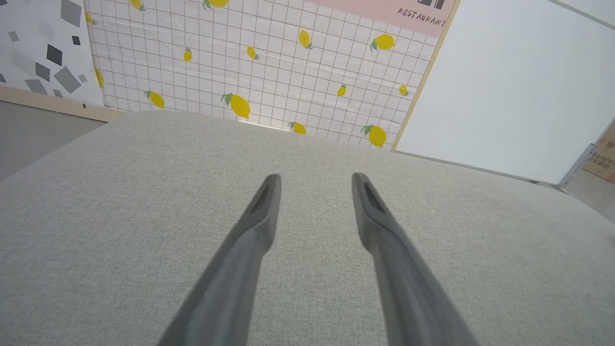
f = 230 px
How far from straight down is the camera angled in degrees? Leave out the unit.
53

